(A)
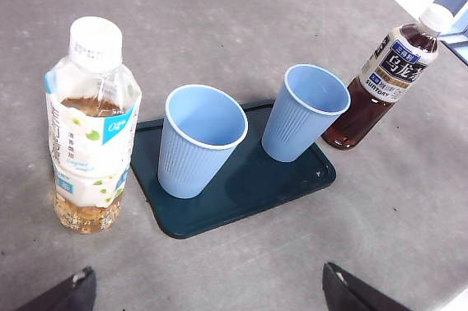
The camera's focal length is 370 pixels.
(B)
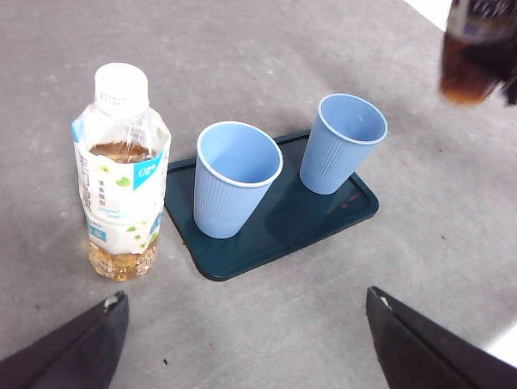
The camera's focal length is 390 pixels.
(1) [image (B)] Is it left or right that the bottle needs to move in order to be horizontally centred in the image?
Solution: right
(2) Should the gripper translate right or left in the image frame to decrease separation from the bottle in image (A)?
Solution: right
